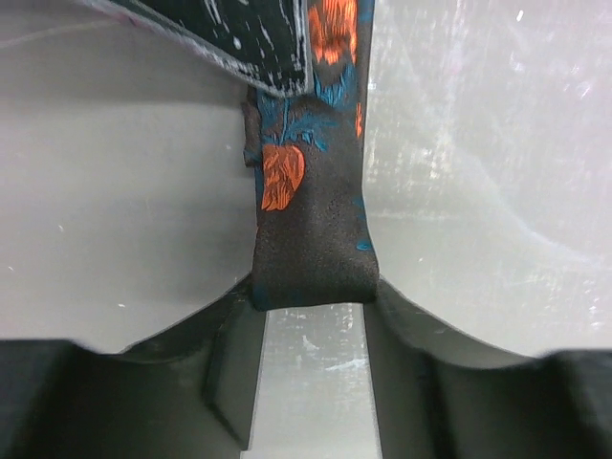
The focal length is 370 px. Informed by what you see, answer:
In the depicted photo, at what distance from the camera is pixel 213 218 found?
14.9 centimetres

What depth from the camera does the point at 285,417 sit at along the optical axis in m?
0.18

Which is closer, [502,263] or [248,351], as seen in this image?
[248,351]

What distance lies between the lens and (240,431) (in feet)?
0.33

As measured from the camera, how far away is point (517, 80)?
0.14 m

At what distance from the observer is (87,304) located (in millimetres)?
157

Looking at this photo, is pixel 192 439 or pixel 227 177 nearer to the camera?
pixel 192 439

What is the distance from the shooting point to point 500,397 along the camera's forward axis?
45 mm

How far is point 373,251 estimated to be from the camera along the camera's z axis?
124 mm

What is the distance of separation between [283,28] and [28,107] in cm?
10.2

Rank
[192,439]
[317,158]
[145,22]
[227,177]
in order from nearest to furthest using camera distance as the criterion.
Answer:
[192,439]
[145,22]
[317,158]
[227,177]

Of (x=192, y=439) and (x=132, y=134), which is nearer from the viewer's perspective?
(x=192, y=439)

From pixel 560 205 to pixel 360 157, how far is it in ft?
0.29

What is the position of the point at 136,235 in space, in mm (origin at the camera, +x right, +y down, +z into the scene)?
(-70, 2, 150)

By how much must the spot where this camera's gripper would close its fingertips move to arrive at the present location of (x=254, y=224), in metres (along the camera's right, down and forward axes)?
(-0.023, -0.021, 0.001)

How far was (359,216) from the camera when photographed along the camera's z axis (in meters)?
0.13

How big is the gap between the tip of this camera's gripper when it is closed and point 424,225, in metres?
0.05

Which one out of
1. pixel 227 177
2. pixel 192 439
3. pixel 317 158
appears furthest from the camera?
pixel 227 177

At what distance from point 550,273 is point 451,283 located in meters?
0.04

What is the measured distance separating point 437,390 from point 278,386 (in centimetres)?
12.8

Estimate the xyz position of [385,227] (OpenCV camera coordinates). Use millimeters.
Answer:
(30, -1, 152)

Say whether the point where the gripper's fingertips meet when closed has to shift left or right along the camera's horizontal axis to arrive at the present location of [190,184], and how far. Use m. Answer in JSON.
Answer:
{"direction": "left", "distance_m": 0.048}

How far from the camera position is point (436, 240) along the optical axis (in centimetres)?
15.4

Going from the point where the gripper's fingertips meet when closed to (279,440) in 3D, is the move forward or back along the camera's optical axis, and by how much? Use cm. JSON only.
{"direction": "forward", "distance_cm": 3.1}

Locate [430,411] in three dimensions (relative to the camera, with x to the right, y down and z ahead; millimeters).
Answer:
(20, 30, 62)

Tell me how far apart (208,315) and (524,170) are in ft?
0.43
